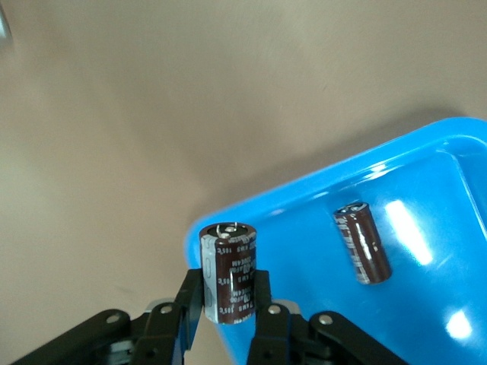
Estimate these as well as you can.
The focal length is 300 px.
**Would a 13 millimetres slot accommodate the brown electrolytic capacitor @ (x=229, y=262) widthwise?
a: No
b: Yes**
a

**Longest side of the brown electrolytic capacitor @ (x=229, y=262) — how long?
a: 52 millimetres
b: 24 millimetres**
a

**If I'm looking through this camera, how far away is the brown electrolytic capacitor @ (x=229, y=262)?
a: 75 millimetres
b: 143 millimetres**
b

